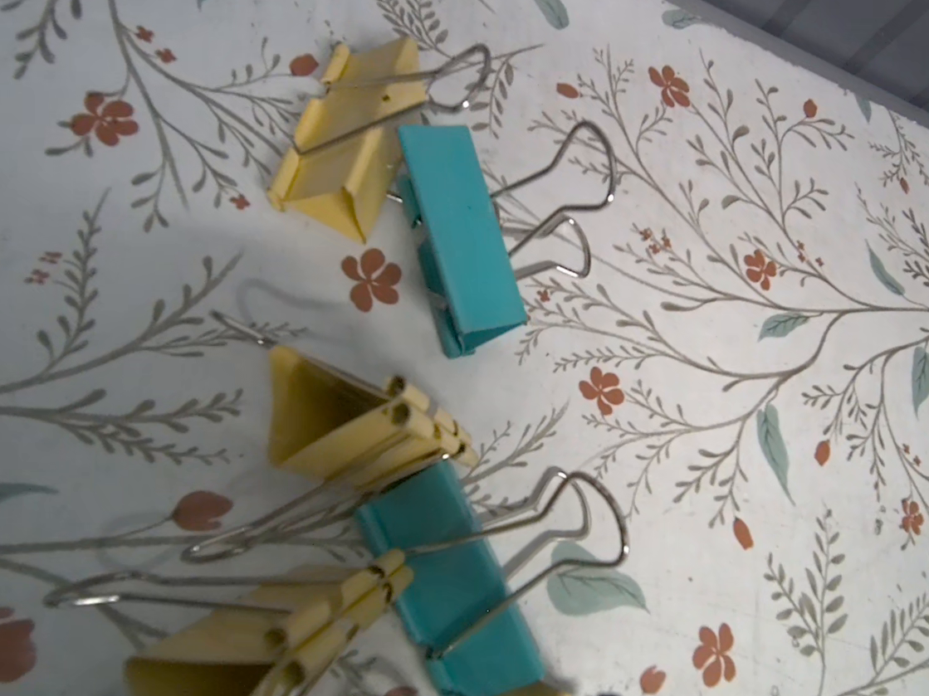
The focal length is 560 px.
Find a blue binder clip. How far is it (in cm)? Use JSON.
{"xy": [447, 197], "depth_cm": 13.6}
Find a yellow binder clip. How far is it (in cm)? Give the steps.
Location: (341, 158)
Opposite edges: (330, 226), (418, 49)
Span in pixels = √((418 - 330)² + (226 - 49)²) = 198 px
Real span ≈ 5.2 cm
Depth = focal length × real span / span in pixels = 560 × 5.2 / 198 = 14.7 cm
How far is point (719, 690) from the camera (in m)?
0.164
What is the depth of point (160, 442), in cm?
12.3
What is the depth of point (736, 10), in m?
0.280
